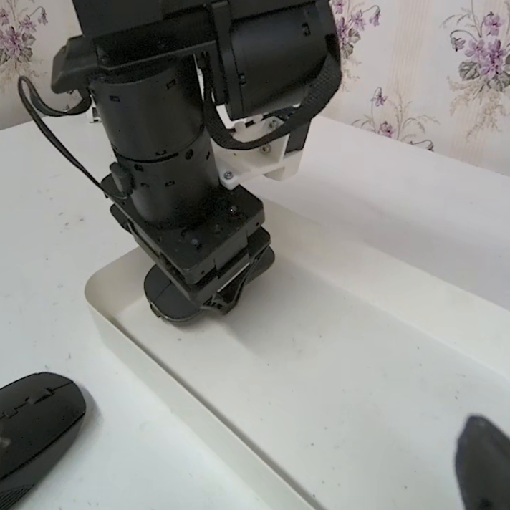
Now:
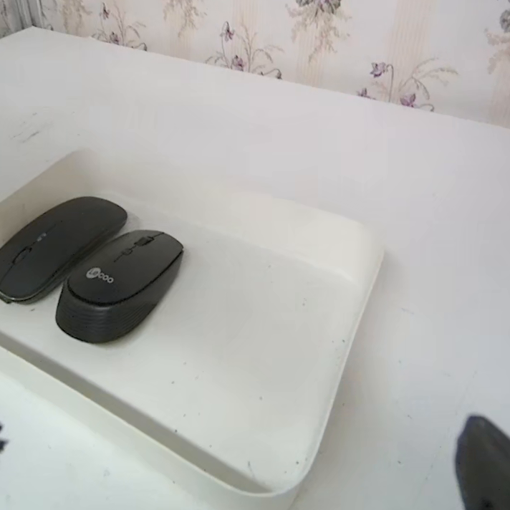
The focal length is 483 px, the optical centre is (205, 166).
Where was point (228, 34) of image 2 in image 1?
[379, 100]
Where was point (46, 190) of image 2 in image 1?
hidden
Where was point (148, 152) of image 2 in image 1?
[293, 206]
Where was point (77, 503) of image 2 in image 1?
out of view
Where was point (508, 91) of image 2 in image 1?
out of view
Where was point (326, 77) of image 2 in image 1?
[486, 156]
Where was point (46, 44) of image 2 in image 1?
hidden
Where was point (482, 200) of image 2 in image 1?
out of view
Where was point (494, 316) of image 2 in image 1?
out of view
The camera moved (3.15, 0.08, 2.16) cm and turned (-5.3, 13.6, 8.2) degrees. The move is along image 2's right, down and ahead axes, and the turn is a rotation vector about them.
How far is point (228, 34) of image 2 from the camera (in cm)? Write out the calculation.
Same point in image 1: (379, 100)
Lens distortion: small, but non-square pixels can throw off triangulation
Depth by eye ≈ 71.4 cm
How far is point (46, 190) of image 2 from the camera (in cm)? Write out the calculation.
Same point in image 1: hidden, so can't triangulate
Depth by eye ≈ 41.4 cm
